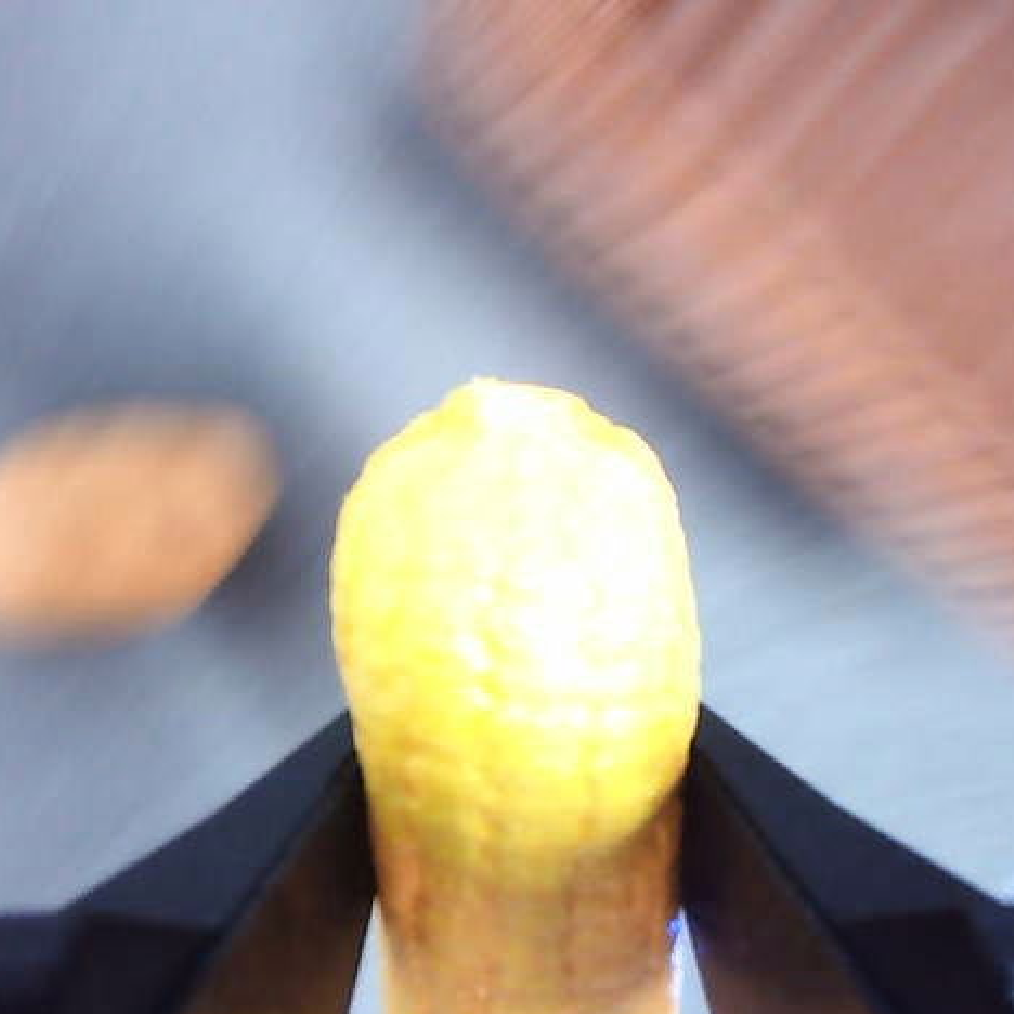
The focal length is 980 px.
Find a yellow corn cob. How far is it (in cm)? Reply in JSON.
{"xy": [514, 651], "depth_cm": 10.5}
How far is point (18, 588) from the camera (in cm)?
28.2
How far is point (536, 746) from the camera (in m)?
0.108
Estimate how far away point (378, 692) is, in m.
0.111
